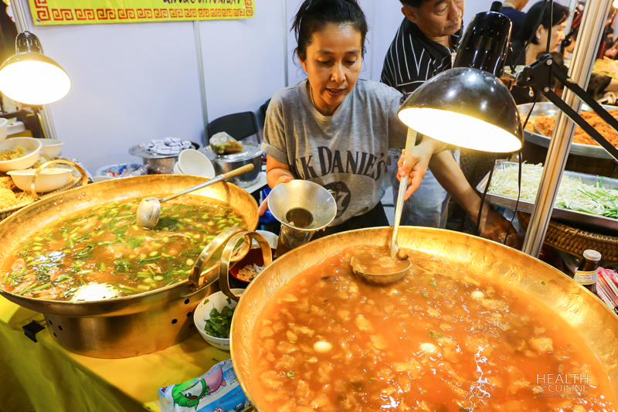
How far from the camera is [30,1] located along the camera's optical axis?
339cm

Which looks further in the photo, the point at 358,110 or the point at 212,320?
the point at 358,110

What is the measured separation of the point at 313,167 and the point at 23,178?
6.35ft

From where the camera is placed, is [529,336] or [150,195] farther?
[150,195]

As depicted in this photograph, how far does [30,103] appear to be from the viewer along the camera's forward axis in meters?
1.95

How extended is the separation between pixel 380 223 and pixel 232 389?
1.77m

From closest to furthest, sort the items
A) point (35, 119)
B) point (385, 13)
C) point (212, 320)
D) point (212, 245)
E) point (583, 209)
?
point (212, 245) → point (212, 320) → point (583, 209) → point (35, 119) → point (385, 13)

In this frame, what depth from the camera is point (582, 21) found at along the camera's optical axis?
3.50ft

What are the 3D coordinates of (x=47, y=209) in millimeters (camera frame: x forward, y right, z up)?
(2076, -1554, -18)

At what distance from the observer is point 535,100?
1011 millimetres

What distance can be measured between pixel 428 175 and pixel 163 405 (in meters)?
3.16

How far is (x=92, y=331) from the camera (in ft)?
4.57

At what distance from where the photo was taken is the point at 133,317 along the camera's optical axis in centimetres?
135

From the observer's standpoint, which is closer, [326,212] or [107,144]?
[326,212]

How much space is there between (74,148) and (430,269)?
427 centimetres

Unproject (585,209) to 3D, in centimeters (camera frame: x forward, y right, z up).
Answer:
(207, 164, -2)

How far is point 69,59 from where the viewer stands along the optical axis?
3.82m

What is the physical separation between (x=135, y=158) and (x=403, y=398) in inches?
186

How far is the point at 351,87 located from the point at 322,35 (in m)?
0.33

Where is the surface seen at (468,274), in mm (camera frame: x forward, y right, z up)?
(1518, 693, -295)

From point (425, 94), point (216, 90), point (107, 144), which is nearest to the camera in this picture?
point (425, 94)

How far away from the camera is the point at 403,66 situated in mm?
3049

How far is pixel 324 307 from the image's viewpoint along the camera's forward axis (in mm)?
1373
